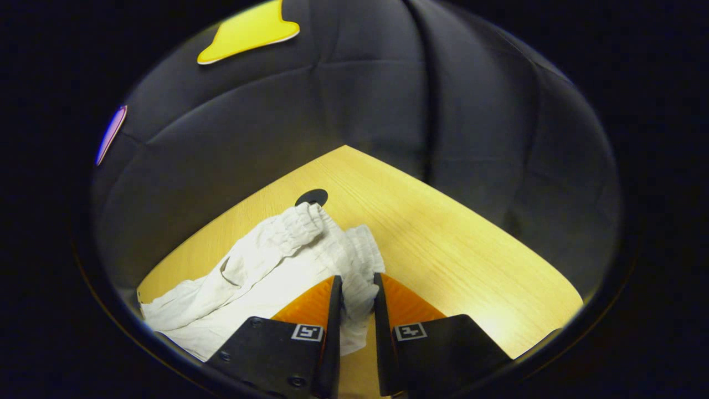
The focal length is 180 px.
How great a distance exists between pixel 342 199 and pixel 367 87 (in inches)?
11.18

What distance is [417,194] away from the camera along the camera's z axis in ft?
0.745

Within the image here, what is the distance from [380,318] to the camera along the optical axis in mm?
77

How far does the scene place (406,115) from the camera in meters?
0.345

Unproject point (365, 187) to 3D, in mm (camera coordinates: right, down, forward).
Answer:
(16, -29, 269)

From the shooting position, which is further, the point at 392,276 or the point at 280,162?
the point at 280,162

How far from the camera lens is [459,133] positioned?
31.1 cm

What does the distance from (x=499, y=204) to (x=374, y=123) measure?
41.8 centimetres

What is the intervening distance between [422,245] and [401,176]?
5.31 inches

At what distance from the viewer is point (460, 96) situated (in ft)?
0.831

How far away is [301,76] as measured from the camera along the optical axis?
0.228m

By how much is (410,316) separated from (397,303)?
0.051 feet

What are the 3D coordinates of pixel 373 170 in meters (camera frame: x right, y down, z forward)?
(0.031, -0.065, 0.298)

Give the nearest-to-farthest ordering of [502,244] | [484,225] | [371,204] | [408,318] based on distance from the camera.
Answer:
[408,318] < [502,244] < [484,225] < [371,204]

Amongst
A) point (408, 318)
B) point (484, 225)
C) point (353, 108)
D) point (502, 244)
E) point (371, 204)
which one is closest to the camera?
point (408, 318)

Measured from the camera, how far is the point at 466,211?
0.181 m

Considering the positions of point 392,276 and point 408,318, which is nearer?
point 408,318

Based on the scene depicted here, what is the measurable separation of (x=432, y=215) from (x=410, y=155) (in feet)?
0.896

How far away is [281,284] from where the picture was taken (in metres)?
0.149

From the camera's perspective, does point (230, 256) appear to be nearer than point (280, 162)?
Yes

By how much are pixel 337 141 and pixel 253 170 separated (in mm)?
204

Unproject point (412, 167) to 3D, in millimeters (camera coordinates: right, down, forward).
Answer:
(151, -108, 440)

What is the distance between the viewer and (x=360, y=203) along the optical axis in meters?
0.245
